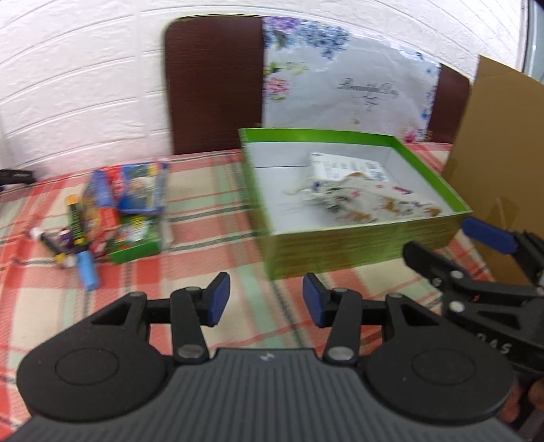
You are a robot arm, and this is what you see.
Tell me whether the surface at <397, 312> is closer to the camera than the white carton near <343, 165>. Answer: yes
What is the true 3D distance from the surface at <233, 147> to the floral sheet near <346, 81>? (in centimetres) No need to be exact. Spell it out. Answer: twenty-six centimetres
In three-dimensional space, how far apart are the white carton near <343, 165> and the printed drawstring pouch near <367, 202>? (in centimetres) No need to be exact. Spell it out. Answer: eleven centimetres
What's the camera depth reading for the printed drawstring pouch near <367, 202>? (in centimetres) No need to be exact. Spell it out. Answer: twenty-six centimetres
Which is nearest the camera out of the surface at <367, 217> and the floral sheet near <346, 81>? Answer: the surface at <367, 217>
Need the camera-distance difference: the surface at <193, 114> minus the surface at <232, 209>. (in centimetres) No need to be exact. Spell it out. Answer: eight centimetres
